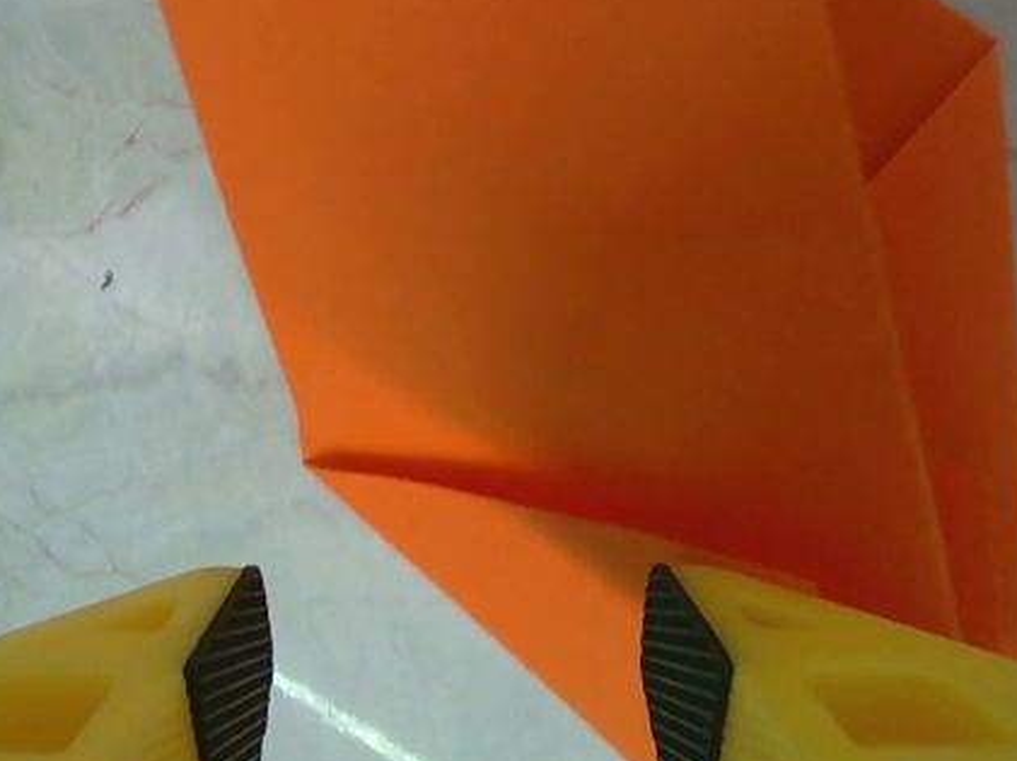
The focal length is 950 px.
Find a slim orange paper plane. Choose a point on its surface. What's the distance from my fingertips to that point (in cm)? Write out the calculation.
Where the fingertips would meet: pixel (455, 614), depth: about 9.3 cm
Slim orange paper plane: pixel (609, 170), depth: about 9.8 cm
Ahead = object depth - fingertip depth = 9.8 - 9.3 = 0.5 cm
Right of the fingertips: about 1.6 cm
Down from the fingertips: about -4.4 cm
Total distance = sqrt(ahead^2 + right^2 + down^2) = sqrt(0.5^2 + 1.6^2 + (-4.4)^2) = 4.7 cm
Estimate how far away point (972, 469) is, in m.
0.096
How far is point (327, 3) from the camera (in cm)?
10.9
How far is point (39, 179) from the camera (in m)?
0.168
